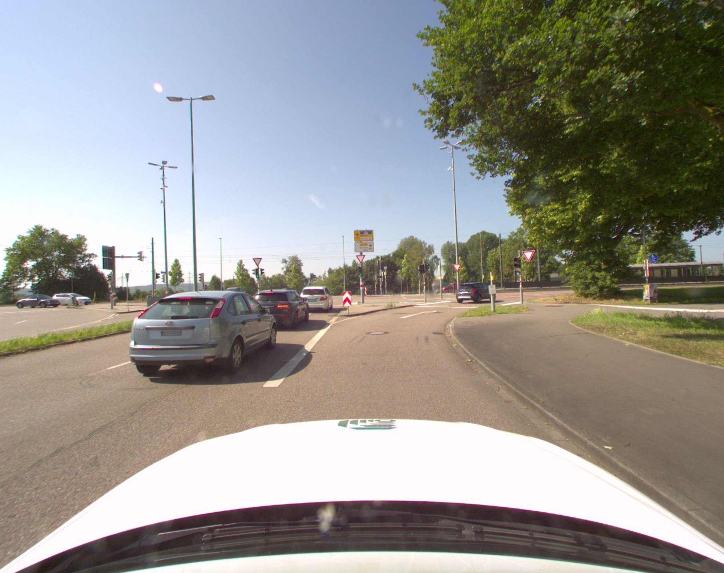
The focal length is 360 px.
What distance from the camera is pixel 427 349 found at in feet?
27.6

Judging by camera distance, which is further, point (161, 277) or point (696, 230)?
point (161, 277)

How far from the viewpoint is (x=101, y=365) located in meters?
7.28

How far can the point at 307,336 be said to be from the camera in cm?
1117

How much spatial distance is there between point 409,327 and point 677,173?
874cm

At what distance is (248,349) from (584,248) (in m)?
26.3

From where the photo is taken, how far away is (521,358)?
6457 millimetres

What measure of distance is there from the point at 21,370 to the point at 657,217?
33731 mm

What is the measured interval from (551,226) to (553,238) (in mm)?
2906

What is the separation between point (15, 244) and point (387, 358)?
87.0 metres

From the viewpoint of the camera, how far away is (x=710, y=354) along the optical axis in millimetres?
5880

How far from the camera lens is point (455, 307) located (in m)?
22.7

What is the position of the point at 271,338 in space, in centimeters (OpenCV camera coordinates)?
(-225, 126, 885)

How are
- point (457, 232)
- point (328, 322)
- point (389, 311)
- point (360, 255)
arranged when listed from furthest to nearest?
1. point (457, 232)
2. point (360, 255)
3. point (389, 311)
4. point (328, 322)

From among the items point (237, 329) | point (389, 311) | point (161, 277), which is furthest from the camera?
point (161, 277)

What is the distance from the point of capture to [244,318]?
6.92 metres

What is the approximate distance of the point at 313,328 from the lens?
13.3m

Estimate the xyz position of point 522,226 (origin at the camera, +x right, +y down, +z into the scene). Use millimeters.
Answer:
(12251, -4519, 27141)

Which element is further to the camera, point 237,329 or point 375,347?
point 375,347

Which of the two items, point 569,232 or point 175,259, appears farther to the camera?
point 175,259

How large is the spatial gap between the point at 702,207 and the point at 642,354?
25594mm

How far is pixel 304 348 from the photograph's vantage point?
8932 millimetres

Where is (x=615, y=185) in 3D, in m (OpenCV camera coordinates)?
(7.61, -2.98, 10.66)
